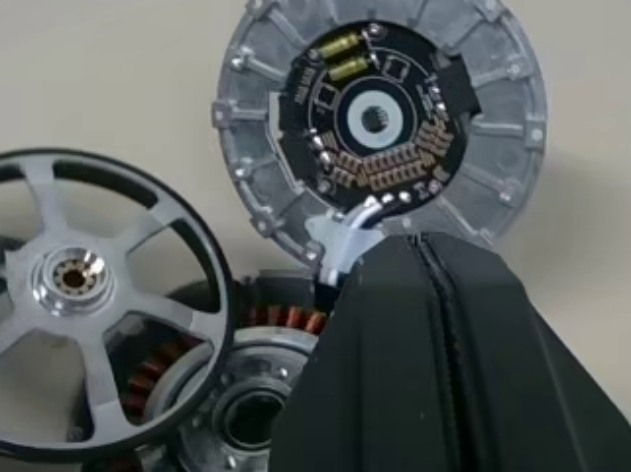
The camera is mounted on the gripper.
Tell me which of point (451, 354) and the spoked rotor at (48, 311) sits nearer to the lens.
Point (451, 354)
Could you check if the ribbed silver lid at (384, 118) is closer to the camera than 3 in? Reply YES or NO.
NO
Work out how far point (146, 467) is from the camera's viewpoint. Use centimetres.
Around 19.1 cm
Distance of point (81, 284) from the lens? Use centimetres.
Around 20.5 cm
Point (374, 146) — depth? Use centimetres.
Around 21.3 cm
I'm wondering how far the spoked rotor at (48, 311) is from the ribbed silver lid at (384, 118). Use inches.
Around 4.0 in
